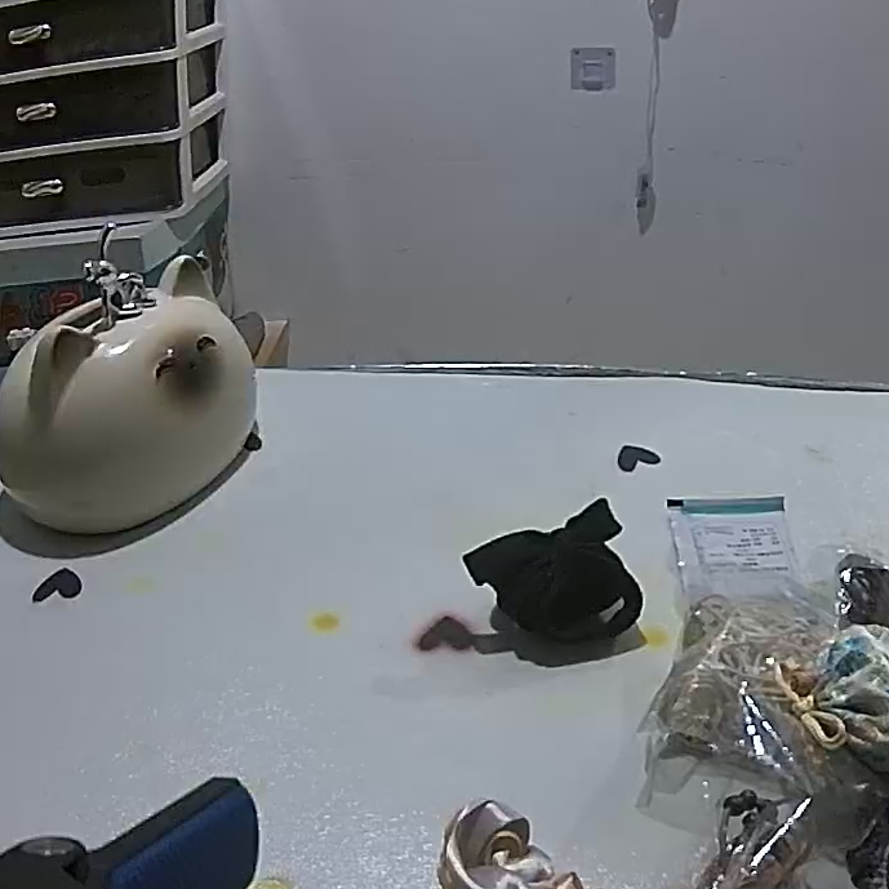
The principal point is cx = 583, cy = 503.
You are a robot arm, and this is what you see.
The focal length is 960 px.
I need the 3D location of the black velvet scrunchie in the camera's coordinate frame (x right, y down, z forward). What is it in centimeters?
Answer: [-0.6, 1.1, 44.7]
